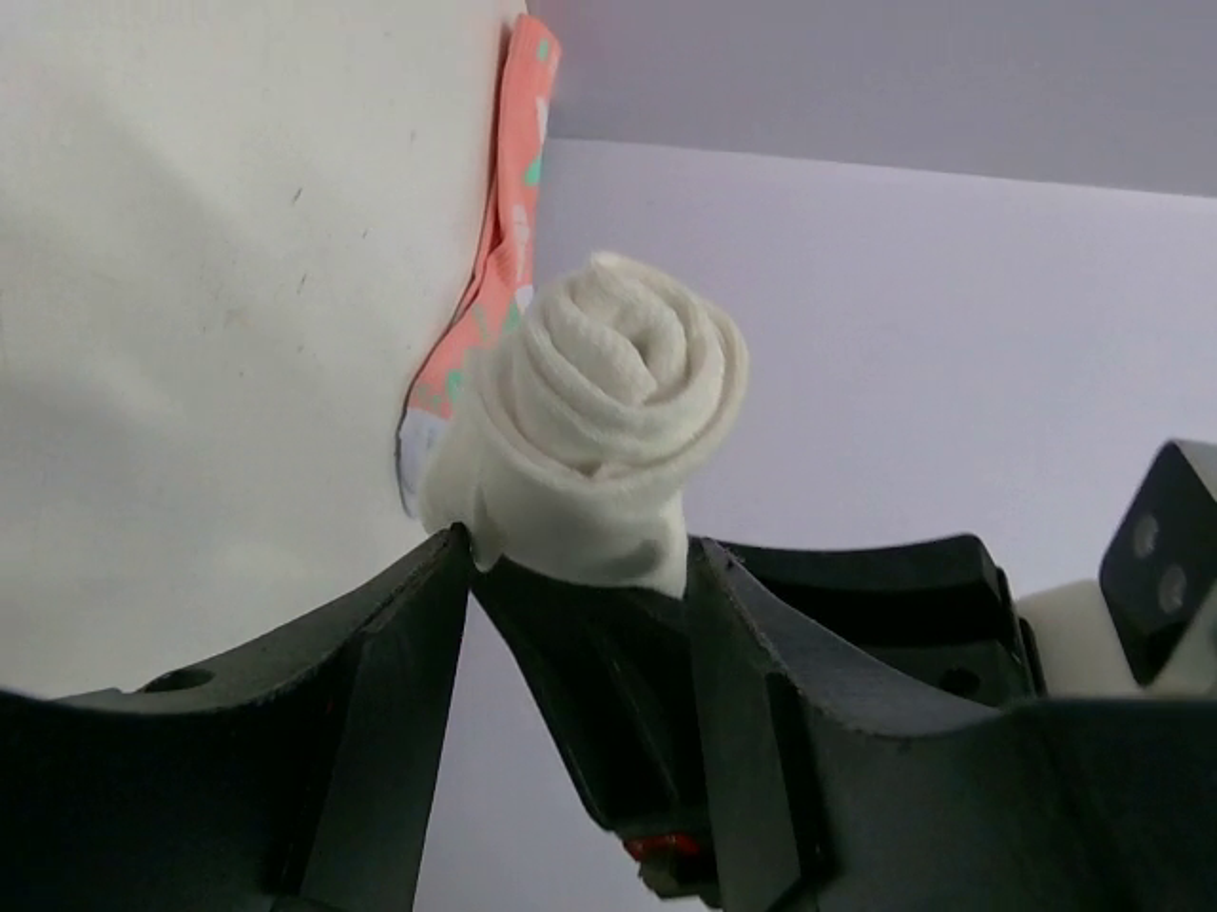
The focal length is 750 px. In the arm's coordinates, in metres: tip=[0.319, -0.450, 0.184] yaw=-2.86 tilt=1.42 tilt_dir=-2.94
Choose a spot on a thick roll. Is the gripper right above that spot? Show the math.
Thick roll: at (584, 422)
Going straight down, the gripper lands at: (576, 549)
Offset right in the picture ≈ 0.009 m
Offset up in the picture ≈ 0.031 m
Picture right, in the arm's axes = (cos(yaw), sin(yaw)) = (cos(-2.86), sin(-2.86)) = (-0.961, -0.278)
Picture up, in the arm's axes = (-sin(yaw), cos(yaw)) = (0.278, -0.961)
Move = offset right · picture right + offset up · picture up = 0.009 · (-0.961, -0.278) + 0.031 · (0.278, -0.961) = (0.000, -0.032) m
Goal = tip + move = (0.319, -0.450) + (0.000, -0.032) = (0.319, -0.482) m
Length of the move = √(0.000² + (-0.032)²) = 0.032 m
Lined up (within 0.02 m)? 0.032 ≥ 0.02, so no
